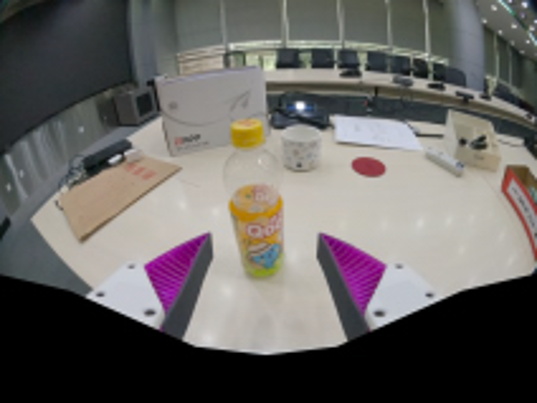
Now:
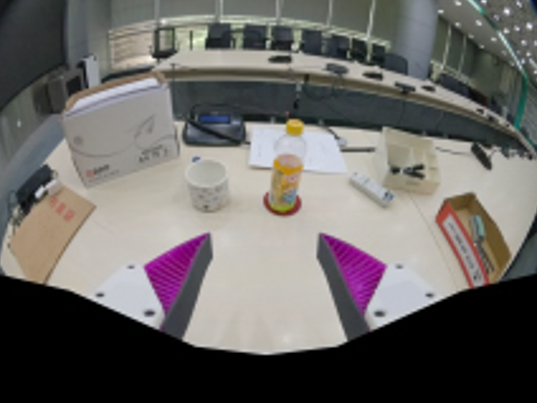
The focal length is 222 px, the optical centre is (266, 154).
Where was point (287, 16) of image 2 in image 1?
[350, 39]
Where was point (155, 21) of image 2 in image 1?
[224, 46]
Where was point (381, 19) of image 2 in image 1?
[436, 35]
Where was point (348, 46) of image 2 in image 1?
[410, 66]
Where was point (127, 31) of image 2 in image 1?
[197, 55]
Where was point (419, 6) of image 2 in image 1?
[465, 16]
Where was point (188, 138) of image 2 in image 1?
[276, 123]
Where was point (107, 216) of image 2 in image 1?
[194, 175]
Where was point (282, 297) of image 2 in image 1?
[375, 240]
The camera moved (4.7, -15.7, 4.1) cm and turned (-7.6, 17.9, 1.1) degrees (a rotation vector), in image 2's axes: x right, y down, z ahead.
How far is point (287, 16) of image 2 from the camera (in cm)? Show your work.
Same point in image 1: (350, 39)
Lens distortion: too large to triangulate
Depth by eye ≈ 453.9 cm
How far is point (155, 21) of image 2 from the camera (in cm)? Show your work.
Same point in image 1: (224, 46)
Lens distortion: too large to triangulate
Depth by eye ≈ 378.5 cm
